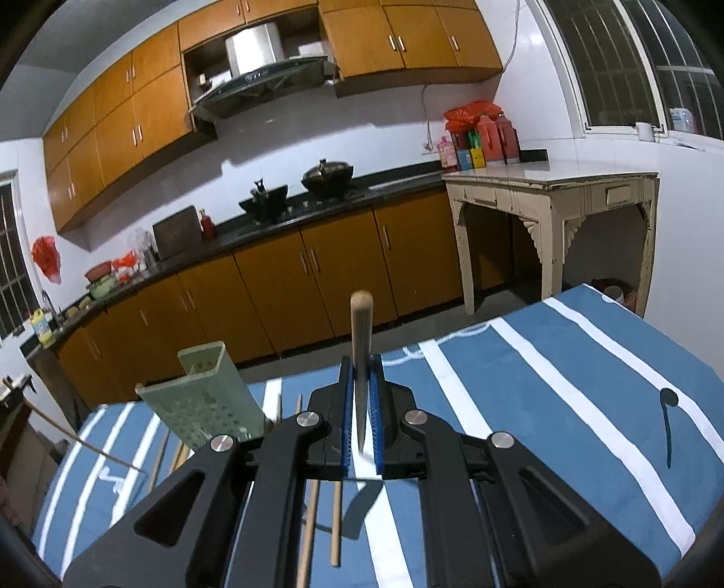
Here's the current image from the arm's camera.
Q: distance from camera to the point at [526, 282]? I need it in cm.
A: 167.6 centimeters
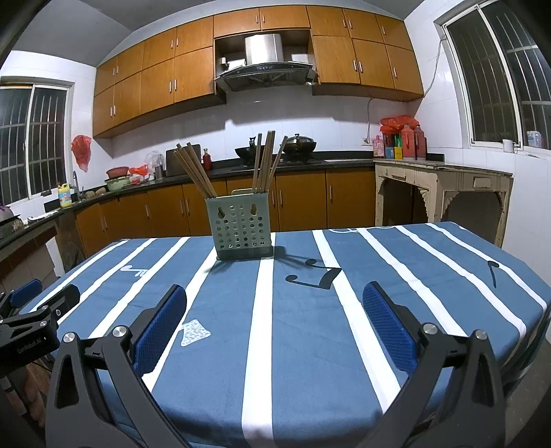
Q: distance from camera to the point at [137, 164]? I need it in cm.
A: 211.0 centimeters
